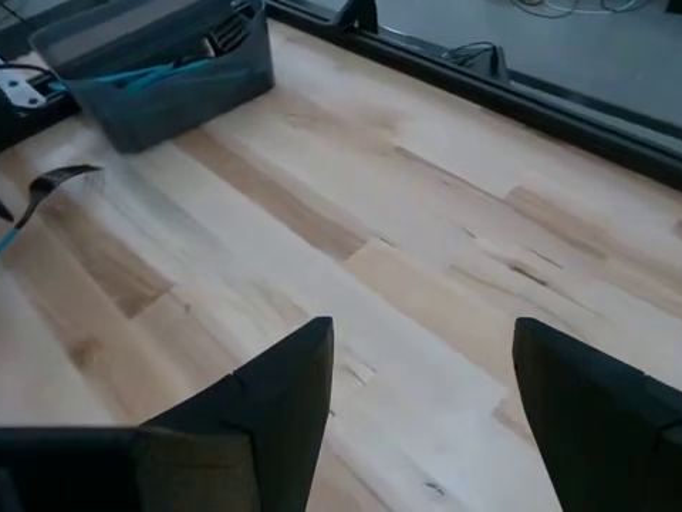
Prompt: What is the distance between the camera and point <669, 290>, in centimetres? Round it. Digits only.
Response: 29

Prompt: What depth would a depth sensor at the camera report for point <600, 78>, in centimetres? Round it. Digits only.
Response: 185

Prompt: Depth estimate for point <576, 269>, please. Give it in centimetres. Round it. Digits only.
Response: 32

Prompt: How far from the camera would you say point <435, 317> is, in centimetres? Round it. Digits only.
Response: 31

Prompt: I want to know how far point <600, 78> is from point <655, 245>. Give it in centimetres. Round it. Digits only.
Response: 191

